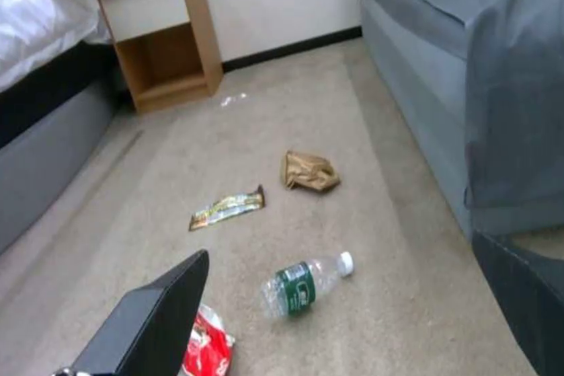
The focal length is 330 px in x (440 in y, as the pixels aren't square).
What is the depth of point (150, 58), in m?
1.79
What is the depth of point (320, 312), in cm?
59.2
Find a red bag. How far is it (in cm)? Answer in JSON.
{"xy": [206, 354], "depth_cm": 52.4}
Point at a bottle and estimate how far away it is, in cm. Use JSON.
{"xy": [302, 287], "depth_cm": 56.6}
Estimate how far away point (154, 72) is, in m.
1.81
